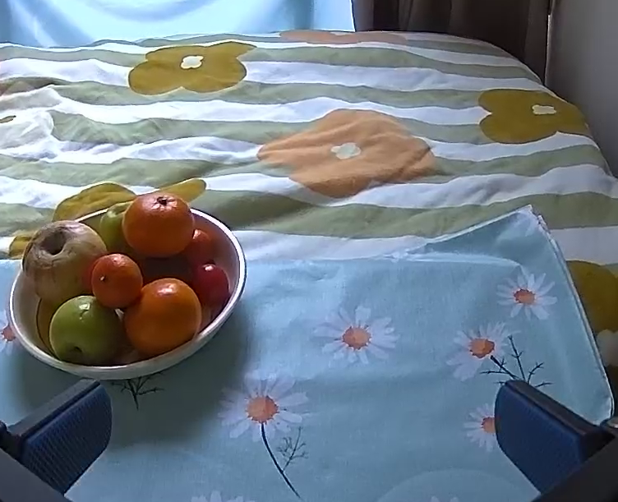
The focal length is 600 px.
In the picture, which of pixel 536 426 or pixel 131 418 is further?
pixel 131 418

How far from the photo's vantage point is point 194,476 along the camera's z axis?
0.383 m

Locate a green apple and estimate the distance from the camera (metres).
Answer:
[84, 327], 0.417 metres

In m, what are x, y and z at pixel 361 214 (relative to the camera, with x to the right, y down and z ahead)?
(0.077, -0.054, 0.897)

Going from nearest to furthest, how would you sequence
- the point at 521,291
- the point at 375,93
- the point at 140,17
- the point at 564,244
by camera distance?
the point at 521,291 → the point at 564,244 → the point at 375,93 → the point at 140,17

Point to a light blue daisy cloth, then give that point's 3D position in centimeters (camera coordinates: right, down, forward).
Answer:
(374,361), at (4.9, 8.4, 45.7)

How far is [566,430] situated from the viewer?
3.88 inches

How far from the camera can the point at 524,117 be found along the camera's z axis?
110.2 cm

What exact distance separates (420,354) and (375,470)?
10.9 cm

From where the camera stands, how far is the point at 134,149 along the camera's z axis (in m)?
1.056

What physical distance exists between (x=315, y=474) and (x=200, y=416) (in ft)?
0.310

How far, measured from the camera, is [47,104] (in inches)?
46.37

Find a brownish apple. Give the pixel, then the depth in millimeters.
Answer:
[59,255], 459 millimeters

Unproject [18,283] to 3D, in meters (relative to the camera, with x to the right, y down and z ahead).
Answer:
(-0.245, 0.028, 0.476)

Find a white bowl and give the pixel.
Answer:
[236,263]

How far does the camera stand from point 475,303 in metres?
0.503

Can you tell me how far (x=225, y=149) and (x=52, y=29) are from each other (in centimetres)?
101.7

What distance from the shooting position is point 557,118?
42.60 inches

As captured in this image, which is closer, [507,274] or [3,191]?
[507,274]

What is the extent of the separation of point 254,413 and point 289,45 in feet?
3.601

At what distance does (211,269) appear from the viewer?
1.619 ft
